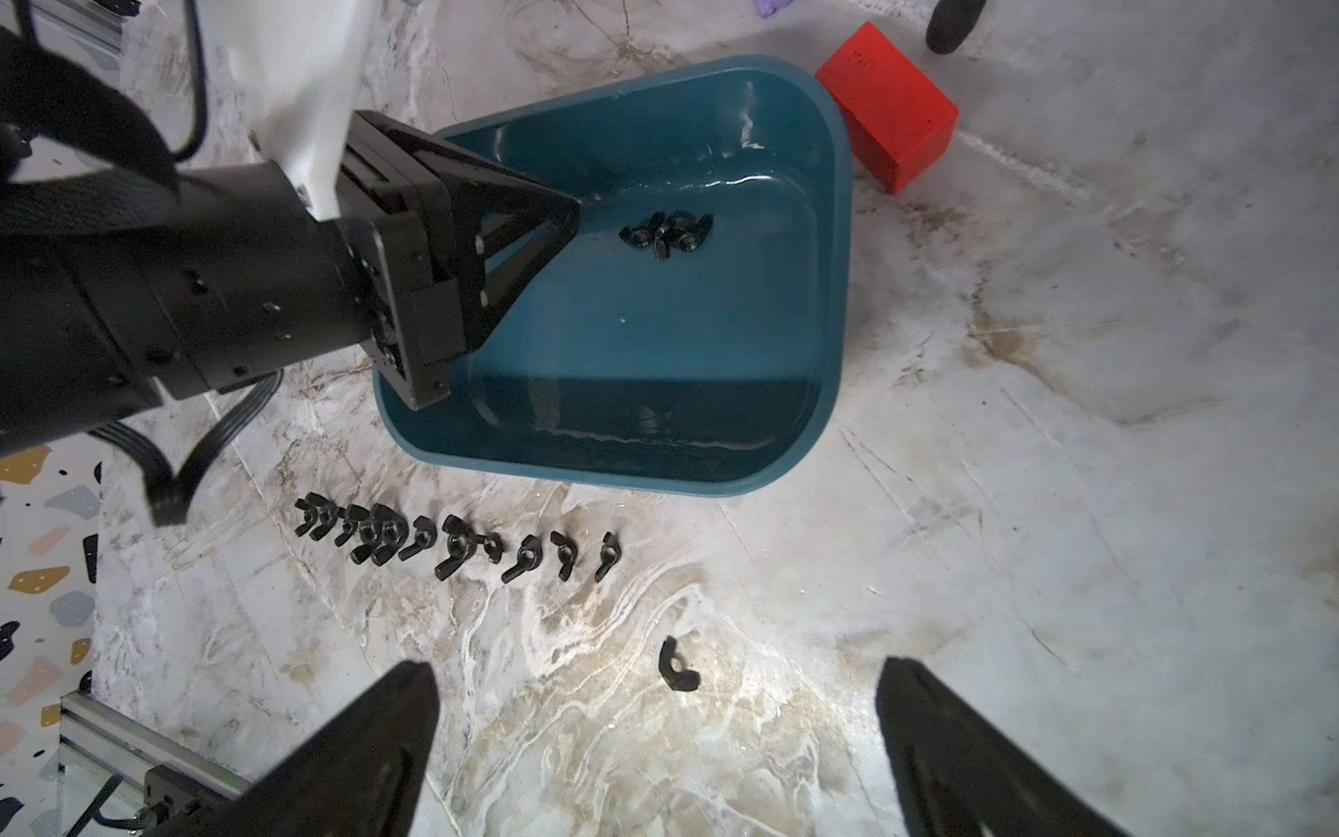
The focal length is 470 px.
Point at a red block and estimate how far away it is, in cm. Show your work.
Location: (899, 111)
Edge pixels: (832, 57), (935, 160)
Apparent span = √((935 - 832)² + (160 - 57)²) = 146 px
Actual span ≈ 6.2 cm
Depth = focal length × actual span / apparent span = 470 × 6.2 / 146 = 20.0 cm
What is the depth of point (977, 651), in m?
0.20
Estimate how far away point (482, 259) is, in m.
0.15
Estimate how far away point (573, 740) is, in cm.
28.0
